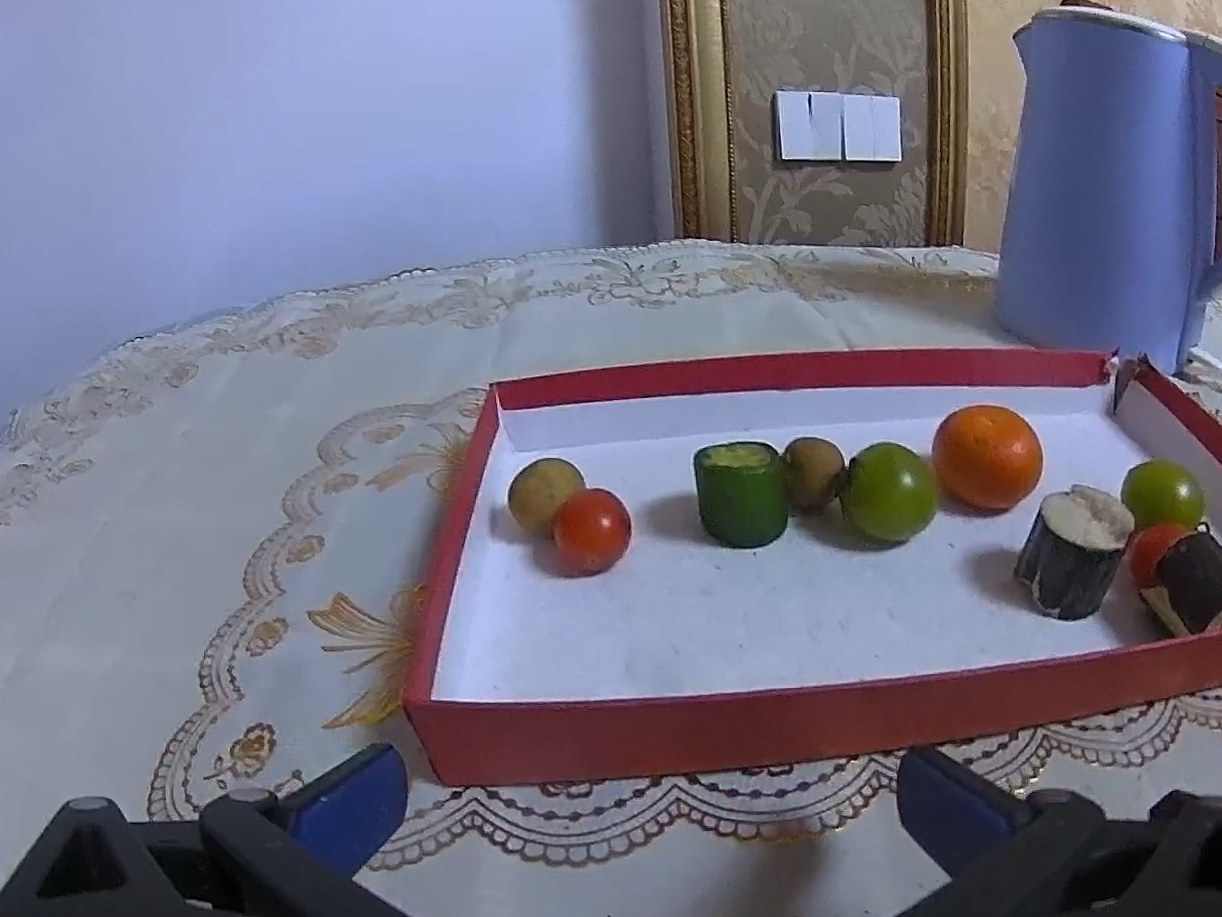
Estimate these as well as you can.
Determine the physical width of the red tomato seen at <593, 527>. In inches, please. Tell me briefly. 1.0 inches, roughly.
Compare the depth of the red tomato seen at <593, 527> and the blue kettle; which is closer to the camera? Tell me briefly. It looks like the red tomato is nearer.
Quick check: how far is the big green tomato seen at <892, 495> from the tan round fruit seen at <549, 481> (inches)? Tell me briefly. It's about 4.6 inches.
